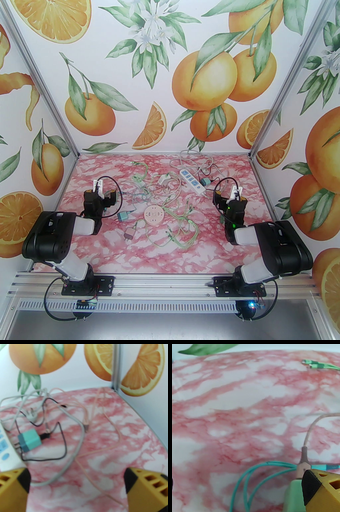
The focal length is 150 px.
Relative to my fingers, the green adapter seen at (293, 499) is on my right.
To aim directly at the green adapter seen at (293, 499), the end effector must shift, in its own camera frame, down.
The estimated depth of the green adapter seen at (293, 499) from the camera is 10.2 cm.
